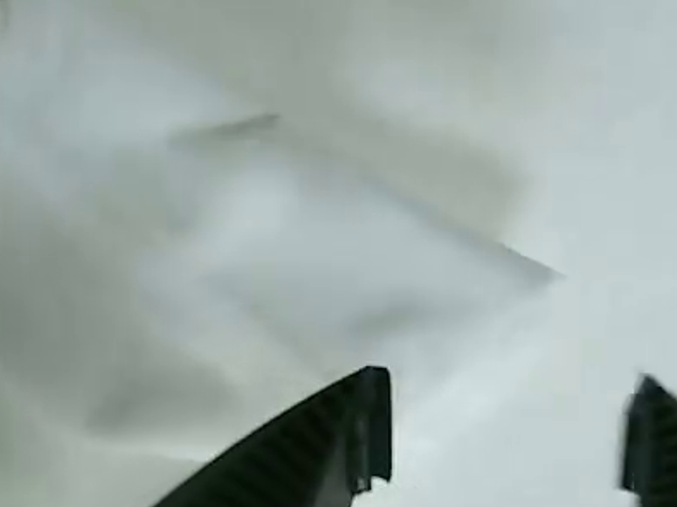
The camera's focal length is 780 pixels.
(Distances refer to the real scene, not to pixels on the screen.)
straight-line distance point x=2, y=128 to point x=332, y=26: 75mm
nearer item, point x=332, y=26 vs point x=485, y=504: Point x=332, y=26
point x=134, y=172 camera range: 176mm
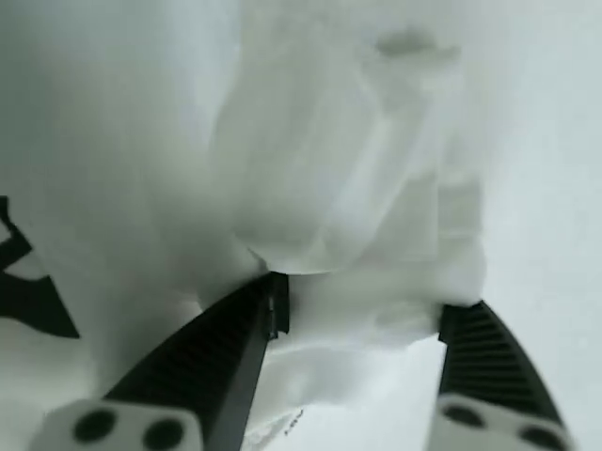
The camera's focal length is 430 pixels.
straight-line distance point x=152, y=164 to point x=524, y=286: 119mm
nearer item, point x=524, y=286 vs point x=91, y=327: Point x=524, y=286
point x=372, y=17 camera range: 93mm
